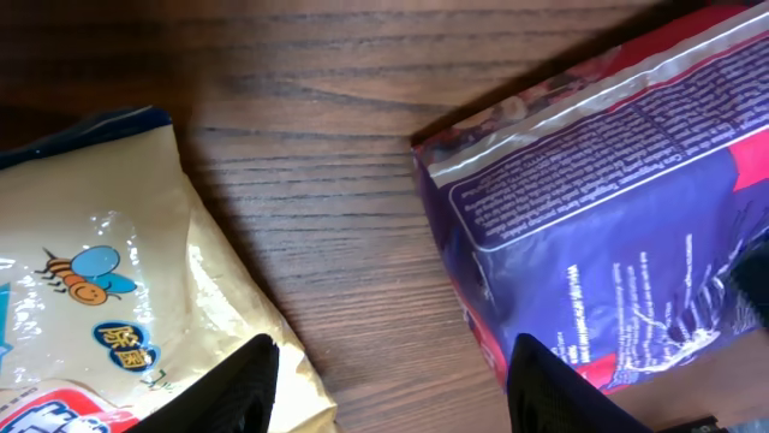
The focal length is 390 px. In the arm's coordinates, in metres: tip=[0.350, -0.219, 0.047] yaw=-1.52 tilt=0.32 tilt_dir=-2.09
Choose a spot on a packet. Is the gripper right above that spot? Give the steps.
Packet: at (594, 187)
Spot straight below the gripper: (342, 223)
Gap right in the image ≈ 0.056 m
Gap up in the image ≈ 0.034 m
Image right, in the arm's axes = (cos(yaw), sin(yaw)) = (cos(-1.52), sin(-1.52)) = (0.051, -0.999)
Image up, in the arm's axes = (-sin(yaw), cos(yaw)) = (0.999, 0.051)
Move = gap right * image right + gap up * image up = 0.056 * (0.051, -0.999) + 0.034 * (0.999, 0.051) = (0.037, -0.054) m
Target = tip + move = (0.350, -0.219) + (0.037, -0.054) = (0.387, -0.273) m
Length of the move = sqrt(0.037^2 + (-0.054)^2) = 0.065 m
Lined up (within 0.02 m)? 0.065 >= 0.02, so no
